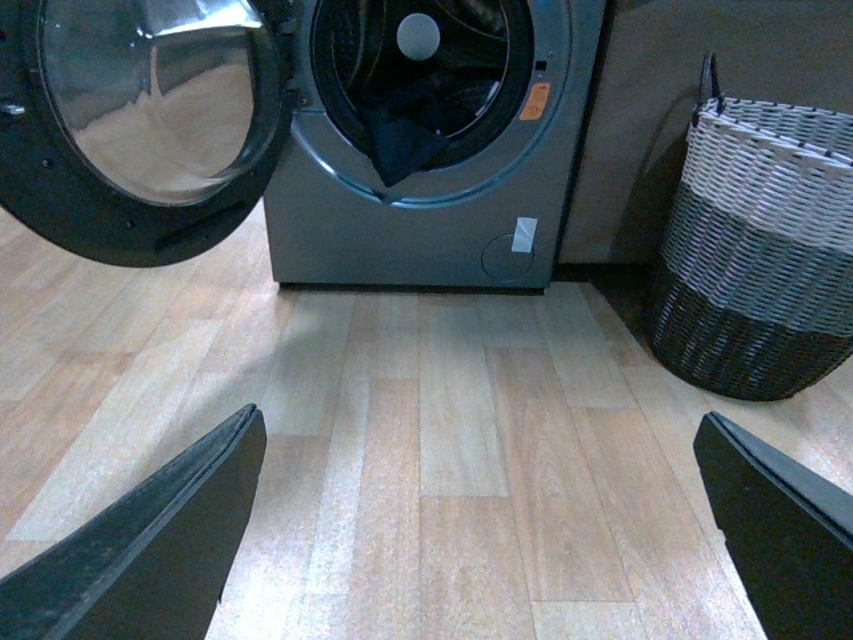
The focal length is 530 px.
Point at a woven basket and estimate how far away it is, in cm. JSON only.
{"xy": [751, 310], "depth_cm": 87.2}
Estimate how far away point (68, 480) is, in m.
0.725
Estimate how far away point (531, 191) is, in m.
1.069
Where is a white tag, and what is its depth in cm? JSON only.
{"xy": [525, 227], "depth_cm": 111.8}
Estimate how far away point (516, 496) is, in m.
0.760
